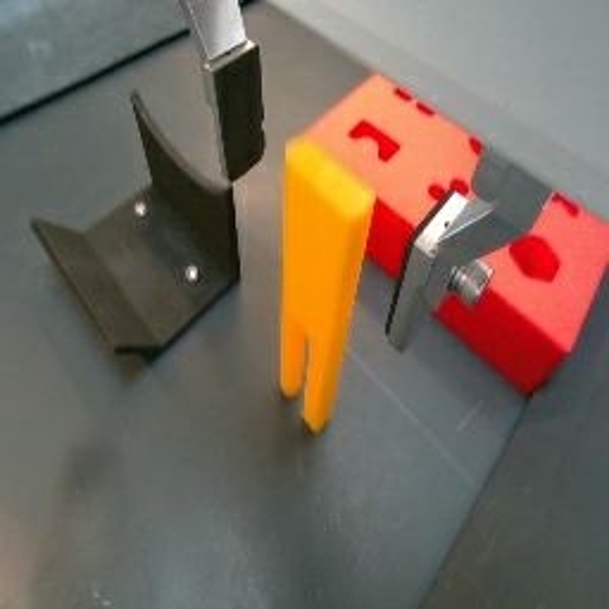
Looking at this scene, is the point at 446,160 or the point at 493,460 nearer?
the point at 493,460

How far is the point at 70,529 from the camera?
219 mm

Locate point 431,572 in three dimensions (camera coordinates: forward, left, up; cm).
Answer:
(21.7, -7.9, -11.9)

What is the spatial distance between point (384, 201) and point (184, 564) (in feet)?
0.747

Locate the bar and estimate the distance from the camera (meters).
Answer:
(327, 248), 0.150 meters

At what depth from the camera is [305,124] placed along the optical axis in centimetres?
40.4

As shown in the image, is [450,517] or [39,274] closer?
[450,517]

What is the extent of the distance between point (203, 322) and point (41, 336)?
12.0 cm

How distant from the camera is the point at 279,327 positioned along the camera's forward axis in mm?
288

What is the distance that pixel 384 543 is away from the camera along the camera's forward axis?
223 millimetres

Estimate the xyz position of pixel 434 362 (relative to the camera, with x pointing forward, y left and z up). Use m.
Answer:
(0.280, -0.103, -0.033)

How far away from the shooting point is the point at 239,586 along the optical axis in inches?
8.27

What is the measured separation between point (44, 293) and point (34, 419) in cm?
8.3

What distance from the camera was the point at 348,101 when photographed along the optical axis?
1.117 feet

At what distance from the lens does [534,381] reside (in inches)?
10.21

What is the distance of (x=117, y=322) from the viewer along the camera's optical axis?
254mm

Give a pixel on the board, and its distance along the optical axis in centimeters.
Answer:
[412,170], 30.0 centimeters

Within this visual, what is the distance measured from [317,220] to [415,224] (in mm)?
149

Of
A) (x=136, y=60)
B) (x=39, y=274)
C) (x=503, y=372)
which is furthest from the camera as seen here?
(x=136, y=60)
